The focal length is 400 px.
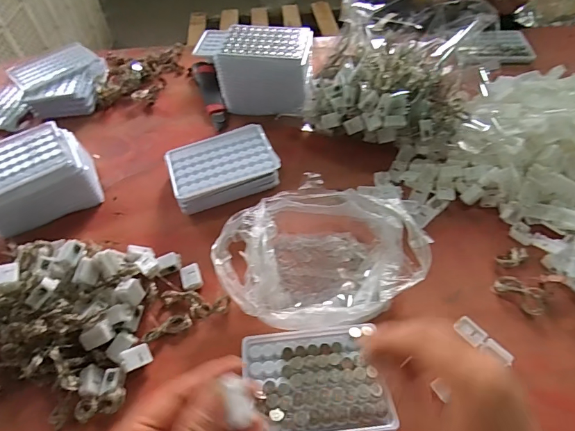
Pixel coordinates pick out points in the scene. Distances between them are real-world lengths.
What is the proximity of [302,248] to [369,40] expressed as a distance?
0.285m

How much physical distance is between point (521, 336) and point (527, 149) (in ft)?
0.779

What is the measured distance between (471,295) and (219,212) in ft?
1.020

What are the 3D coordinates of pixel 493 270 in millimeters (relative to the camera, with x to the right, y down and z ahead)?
(229, 61, 448)

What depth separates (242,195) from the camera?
0.516 m

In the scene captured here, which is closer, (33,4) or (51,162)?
(51,162)

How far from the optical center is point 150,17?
196.2 centimetres

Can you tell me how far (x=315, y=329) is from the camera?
0.396 meters

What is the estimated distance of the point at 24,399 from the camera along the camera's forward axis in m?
0.381

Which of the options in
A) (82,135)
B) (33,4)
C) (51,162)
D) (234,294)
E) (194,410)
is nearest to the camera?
(194,410)

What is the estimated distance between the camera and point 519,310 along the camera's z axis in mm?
416

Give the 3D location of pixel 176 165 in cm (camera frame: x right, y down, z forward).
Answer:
(-14.1, -6.3, 51.1)

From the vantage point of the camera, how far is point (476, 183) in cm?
49.6

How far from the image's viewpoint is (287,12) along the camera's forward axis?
5.815ft

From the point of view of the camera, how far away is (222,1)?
2038 millimetres

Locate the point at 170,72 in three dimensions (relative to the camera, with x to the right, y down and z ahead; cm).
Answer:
(-20.9, -25.5, 72.0)

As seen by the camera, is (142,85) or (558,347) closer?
(558,347)

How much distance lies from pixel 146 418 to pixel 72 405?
0.158m

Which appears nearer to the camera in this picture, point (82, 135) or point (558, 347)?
point (558, 347)

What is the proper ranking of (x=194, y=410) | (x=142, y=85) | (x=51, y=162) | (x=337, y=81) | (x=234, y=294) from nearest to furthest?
(x=194, y=410) < (x=234, y=294) < (x=51, y=162) < (x=337, y=81) < (x=142, y=85)

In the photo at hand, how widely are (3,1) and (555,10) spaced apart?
5.486 feet

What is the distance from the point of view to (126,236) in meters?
0.502

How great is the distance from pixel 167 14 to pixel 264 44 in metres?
1.713
